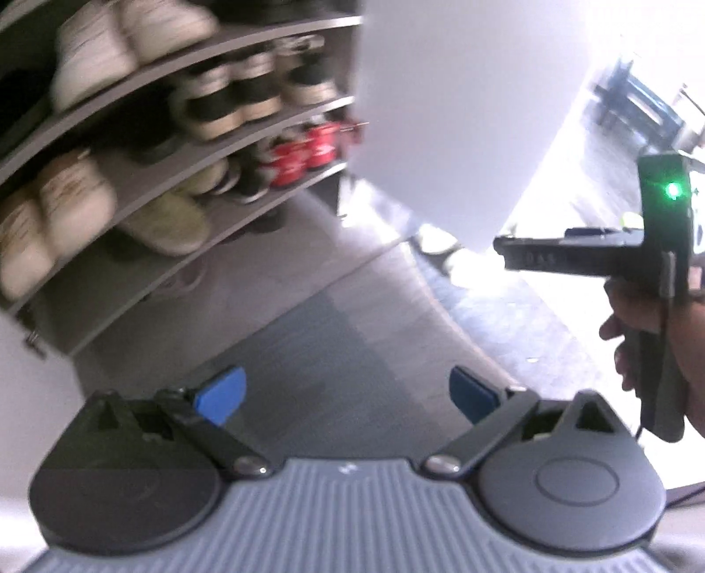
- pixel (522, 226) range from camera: 98.1 cm
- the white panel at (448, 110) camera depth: 44.7 cm
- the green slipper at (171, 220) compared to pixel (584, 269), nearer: pixel (584, 269)
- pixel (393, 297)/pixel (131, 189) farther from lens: pixel (393, 297)
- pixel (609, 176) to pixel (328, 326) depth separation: 57.1 cm
